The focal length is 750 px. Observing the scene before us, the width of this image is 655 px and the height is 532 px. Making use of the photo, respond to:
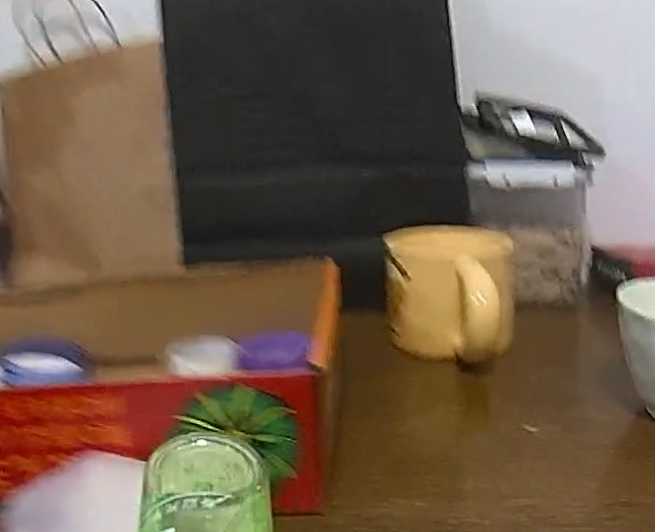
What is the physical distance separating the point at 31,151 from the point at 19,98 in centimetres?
6.2

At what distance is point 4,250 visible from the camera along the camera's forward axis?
772mm

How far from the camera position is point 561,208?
632mm

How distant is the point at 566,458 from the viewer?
1.223 ft

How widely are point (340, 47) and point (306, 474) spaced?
1.333 ft

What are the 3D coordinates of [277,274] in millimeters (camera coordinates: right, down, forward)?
(-36, 6, 535)

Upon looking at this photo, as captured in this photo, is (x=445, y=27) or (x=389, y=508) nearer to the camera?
(x=389, y=508)

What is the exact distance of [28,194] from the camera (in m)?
0.743

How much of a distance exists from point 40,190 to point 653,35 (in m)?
0.643

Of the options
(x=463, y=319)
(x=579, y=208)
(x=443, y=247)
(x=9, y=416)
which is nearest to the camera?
(x=9, y=416)

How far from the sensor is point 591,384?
47.2cm

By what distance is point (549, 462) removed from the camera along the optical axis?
370 mm

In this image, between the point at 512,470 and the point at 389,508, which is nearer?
the point at 389,508

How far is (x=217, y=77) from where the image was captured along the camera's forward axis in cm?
64.1

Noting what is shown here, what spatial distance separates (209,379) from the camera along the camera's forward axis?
0.314 meters

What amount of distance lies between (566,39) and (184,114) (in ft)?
1.240

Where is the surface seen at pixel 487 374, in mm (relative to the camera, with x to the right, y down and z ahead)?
(108, 69, 494)
